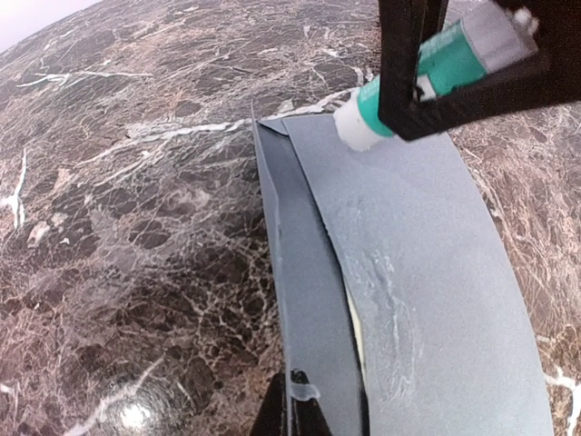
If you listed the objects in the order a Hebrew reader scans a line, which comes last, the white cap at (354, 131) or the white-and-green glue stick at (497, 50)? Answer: the white cap
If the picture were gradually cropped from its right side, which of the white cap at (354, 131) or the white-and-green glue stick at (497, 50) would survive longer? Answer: the white cap
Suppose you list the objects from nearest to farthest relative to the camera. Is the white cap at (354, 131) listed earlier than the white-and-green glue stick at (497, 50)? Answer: no
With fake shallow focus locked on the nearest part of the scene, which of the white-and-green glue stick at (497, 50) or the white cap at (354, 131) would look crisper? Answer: the white-and-green glue stick
